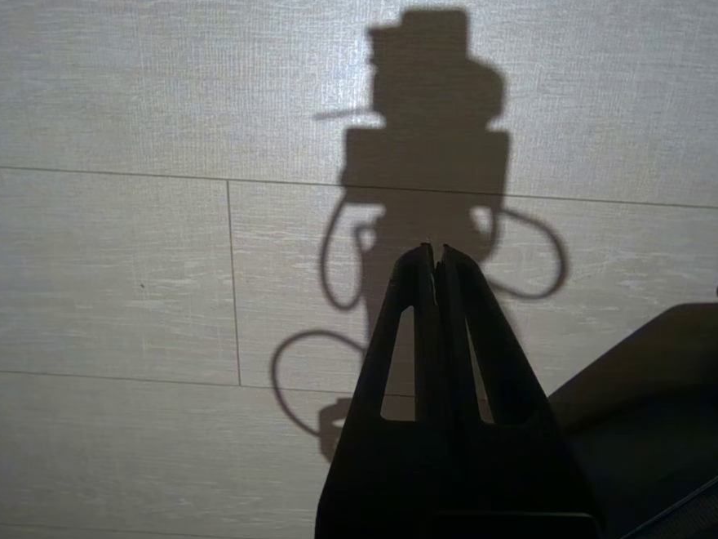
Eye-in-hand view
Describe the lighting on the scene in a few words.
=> Dim, with a strong cast shadow
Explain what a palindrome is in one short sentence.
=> A palindrome is a word or phrase that reads the same forwards and backwards.
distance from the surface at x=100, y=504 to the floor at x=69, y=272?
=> From the surface at x=100, y=504 to the floor at x=69, y=272 it is 272 mm.
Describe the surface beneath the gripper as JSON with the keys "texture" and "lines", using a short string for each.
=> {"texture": "fine wood-like grain", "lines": "thin dark seams between planks"}
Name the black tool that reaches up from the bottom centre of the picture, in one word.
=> Gripper
